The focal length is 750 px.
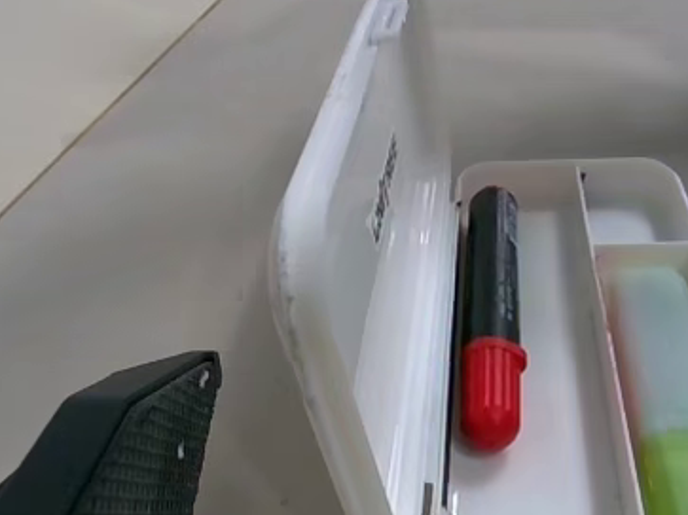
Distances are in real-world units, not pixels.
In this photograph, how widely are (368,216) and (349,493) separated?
54 millimetres

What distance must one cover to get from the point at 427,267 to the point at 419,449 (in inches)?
2.32

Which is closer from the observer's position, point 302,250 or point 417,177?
point 302,250

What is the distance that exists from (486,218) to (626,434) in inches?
3.89

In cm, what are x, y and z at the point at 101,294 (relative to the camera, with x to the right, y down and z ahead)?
(-8.8, 1.4, 28.4)

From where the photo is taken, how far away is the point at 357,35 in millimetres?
174

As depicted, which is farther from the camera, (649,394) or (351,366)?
(649,394)

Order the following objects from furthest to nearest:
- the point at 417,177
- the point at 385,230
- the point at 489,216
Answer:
the point at 489,216 > the point at 417,177 > the point at 385,230

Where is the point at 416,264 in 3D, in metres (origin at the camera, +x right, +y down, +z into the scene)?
(0.019, 0.002, 0.194)

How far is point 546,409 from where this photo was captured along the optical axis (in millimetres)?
201

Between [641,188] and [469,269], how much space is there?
0.088m

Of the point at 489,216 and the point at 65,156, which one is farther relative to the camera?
the point at 65,156

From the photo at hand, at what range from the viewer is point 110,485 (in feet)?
0.229

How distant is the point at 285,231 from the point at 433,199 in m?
0.129

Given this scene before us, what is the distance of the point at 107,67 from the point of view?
0.475m

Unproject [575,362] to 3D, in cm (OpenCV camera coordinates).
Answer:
(6.8, 3.1, 21.5)

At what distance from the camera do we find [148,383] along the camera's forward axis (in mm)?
85

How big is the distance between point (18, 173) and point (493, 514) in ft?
0.963

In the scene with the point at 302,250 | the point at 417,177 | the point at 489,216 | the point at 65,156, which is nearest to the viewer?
the point at 302,250

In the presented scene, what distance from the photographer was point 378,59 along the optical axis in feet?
0.554

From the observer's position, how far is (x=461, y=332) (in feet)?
0.702

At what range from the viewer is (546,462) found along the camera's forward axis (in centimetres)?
18.6

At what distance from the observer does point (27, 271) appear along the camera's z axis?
30.3 cm
